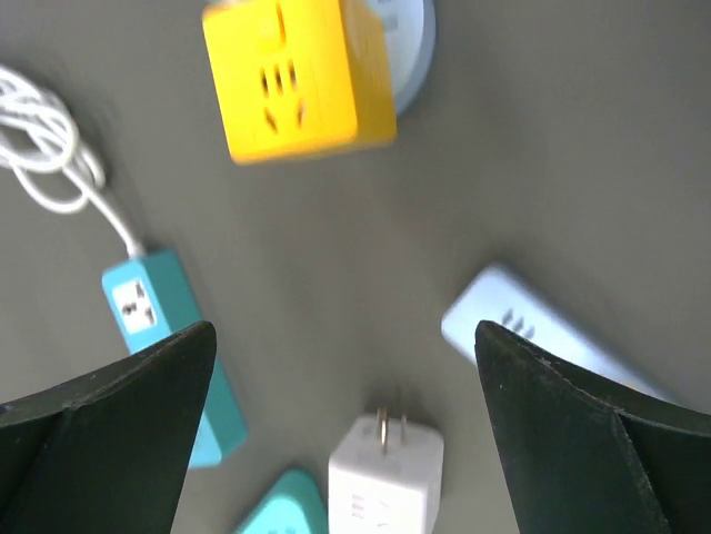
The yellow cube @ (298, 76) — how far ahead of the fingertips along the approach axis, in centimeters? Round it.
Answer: about 8 centimeters
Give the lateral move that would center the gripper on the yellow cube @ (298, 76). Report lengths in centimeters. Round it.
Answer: 2 centimeters left
